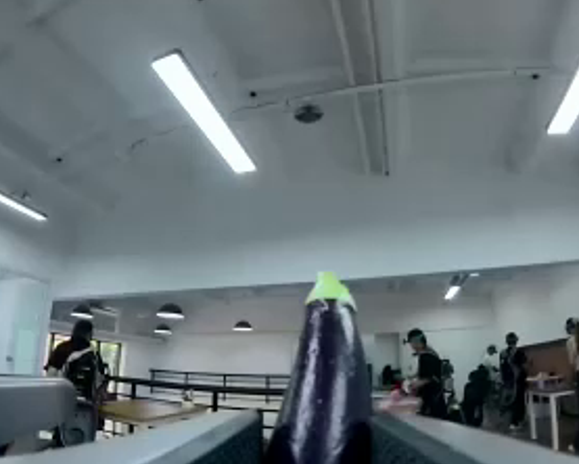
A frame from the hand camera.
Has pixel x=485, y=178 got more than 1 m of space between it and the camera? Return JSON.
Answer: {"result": true}
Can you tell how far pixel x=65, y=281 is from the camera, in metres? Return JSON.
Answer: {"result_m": 4.78}
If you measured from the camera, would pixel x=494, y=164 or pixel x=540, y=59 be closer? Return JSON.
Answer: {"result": "pixel x=540, y=59"}
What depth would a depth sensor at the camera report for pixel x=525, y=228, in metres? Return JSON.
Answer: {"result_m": 3.03}
